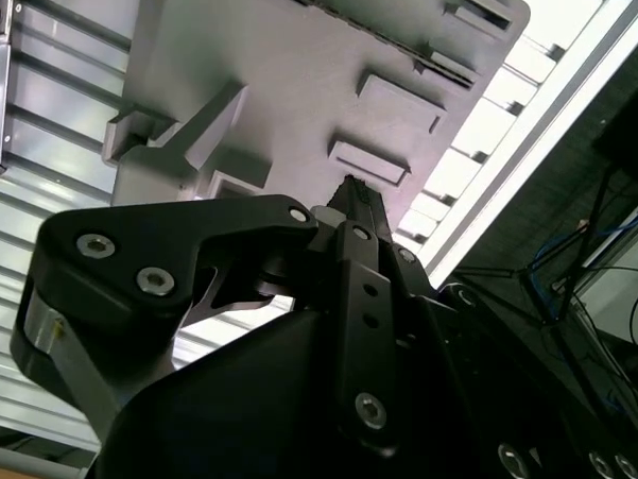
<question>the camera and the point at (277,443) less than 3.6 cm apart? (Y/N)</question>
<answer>N.</answer>
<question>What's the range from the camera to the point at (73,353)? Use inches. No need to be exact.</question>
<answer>3 in or so.</answer>
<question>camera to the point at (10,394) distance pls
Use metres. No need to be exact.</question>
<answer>Estimated at 0.46 m.</answer>
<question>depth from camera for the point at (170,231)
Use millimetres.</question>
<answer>89 mm from the camera.</answer>
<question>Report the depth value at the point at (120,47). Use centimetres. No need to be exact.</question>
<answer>The depth is 27 cm.</answer>
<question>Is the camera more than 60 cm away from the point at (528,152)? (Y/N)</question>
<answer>N.</answer>
